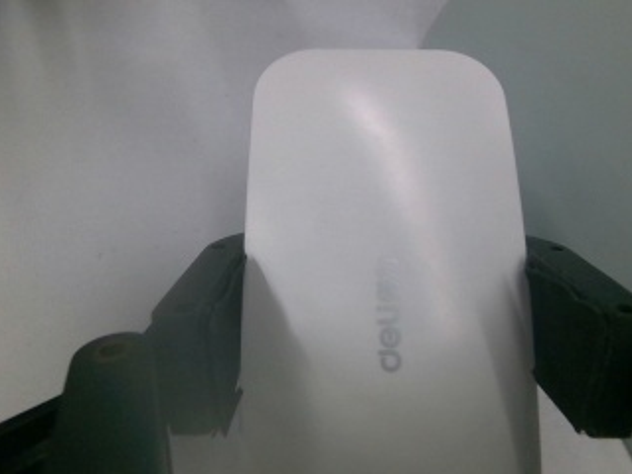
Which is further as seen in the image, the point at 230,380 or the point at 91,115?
the point at 91,115

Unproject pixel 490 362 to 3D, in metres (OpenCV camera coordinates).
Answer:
(0.034, 0.025, 0.082)

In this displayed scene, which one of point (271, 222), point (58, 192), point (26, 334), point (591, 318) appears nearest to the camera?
point (591, 318)

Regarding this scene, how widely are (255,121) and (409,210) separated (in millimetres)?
40

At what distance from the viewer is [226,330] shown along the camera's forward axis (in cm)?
7.8

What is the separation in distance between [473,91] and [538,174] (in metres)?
0.071

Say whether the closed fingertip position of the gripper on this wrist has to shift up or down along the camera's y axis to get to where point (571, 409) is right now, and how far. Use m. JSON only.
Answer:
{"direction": "down", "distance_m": 0.024}

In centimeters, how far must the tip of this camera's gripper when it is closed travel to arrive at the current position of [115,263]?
9.9

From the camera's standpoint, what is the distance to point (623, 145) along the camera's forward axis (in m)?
0.125

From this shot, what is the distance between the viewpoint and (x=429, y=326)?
8.4 cm

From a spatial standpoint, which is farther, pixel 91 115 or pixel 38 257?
pixel 91 115

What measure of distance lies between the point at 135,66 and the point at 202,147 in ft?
0.180

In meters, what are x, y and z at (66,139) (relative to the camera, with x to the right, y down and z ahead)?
(-0.100, -0.039, 0.178)

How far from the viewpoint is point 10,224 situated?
0.163 metres

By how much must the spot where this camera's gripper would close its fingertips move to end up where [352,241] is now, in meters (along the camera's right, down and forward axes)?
(-0.008, -0.005, -0.023)

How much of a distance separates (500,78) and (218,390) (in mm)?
154

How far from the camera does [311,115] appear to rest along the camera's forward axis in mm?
97

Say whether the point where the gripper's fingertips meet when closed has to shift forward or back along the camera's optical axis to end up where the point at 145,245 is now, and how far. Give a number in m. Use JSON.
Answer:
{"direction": "forward", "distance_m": 0.049}

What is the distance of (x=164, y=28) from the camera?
0.203m

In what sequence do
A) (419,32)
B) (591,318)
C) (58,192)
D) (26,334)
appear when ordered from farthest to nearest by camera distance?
(419,32), (58,192), (26,334), (591,318)

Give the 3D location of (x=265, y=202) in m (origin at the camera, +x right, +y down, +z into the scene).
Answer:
(-0.010, -0.007, 0.092)

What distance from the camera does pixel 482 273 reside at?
86 millimetres

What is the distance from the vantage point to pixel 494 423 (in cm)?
7.9

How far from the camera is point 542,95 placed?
148 mm

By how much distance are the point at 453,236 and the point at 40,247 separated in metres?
0.146

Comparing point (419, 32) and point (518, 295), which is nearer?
point (518, 295)

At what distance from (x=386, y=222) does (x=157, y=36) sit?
0.550ft
